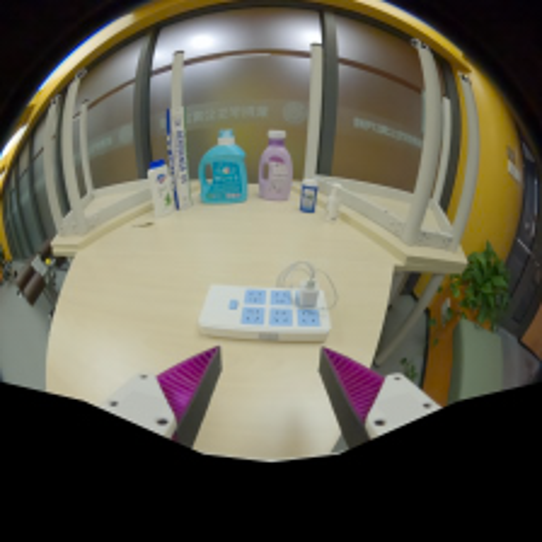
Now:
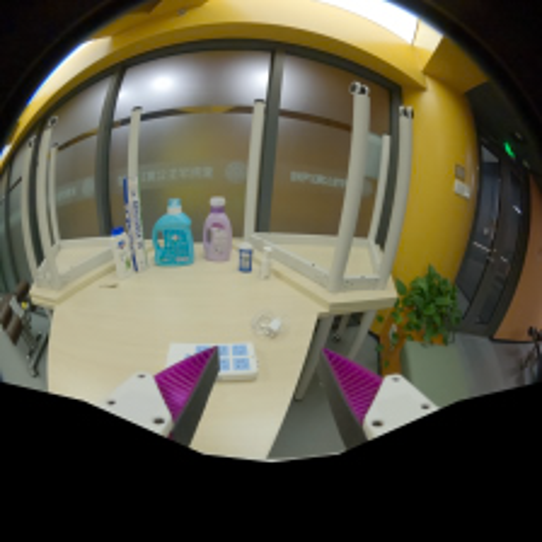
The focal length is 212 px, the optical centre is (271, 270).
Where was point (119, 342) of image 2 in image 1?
[146, 285]
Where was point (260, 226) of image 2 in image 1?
[321, 169]
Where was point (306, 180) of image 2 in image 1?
[370, 127]
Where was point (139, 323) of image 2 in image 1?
[174, 262]
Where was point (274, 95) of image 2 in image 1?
[330, 44]
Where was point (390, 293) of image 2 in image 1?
[461, 258]
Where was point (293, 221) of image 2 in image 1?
[357, 169]
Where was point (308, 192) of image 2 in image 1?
[372, 140]
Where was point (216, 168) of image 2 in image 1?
[272, 107]
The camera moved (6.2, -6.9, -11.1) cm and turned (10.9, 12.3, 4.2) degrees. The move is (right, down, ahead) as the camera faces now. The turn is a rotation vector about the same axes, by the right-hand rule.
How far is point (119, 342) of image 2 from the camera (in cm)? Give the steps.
Match in image 1: (146, 285)
Lens distortion: too large to triangulate
Estimated depth ≈ 43.4 cm
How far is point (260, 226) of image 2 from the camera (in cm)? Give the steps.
Match in image 1: (321, 169)
Lens distortion: too large to triangulate
Estimated depth ≈ 115.6 cm
